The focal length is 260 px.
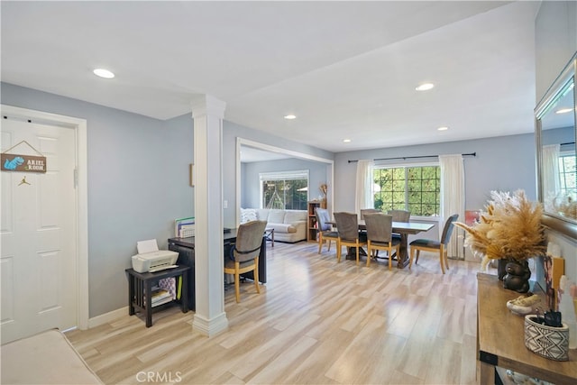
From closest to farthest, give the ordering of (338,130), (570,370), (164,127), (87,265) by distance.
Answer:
1. (570,370)
2. (87,265)
3. (164,127)
4. (338,130)

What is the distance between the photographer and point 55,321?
247cm

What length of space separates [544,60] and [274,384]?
254cm

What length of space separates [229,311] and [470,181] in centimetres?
522

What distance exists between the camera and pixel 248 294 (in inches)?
134

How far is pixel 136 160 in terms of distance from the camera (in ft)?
9.74

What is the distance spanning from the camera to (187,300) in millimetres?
2922

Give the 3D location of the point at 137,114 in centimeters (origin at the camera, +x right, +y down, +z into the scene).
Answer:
(-171, -89, 297)

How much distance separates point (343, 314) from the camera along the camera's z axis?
9.33ft

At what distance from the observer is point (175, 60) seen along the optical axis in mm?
1795

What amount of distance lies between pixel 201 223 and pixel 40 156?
5.14ft

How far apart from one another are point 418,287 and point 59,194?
437 cm

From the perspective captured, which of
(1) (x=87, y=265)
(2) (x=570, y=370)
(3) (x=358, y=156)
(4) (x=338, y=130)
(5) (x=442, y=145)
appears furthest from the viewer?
(3) (x=358, y=156)

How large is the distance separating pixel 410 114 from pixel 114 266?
4.08 meters

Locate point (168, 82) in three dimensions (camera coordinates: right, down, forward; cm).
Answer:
(-98, -90, 214)

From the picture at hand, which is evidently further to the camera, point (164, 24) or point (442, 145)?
point (442, 145)

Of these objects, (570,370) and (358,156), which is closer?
(570,370)

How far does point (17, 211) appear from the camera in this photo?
7.39 feet

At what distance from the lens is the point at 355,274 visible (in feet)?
13.8

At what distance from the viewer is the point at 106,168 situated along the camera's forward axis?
2.73 metres

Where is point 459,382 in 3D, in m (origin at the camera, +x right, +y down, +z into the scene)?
(1.18, 1.31, 1.81)

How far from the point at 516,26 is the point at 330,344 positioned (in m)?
2.69

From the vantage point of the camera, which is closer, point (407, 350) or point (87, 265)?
point (407, 350)
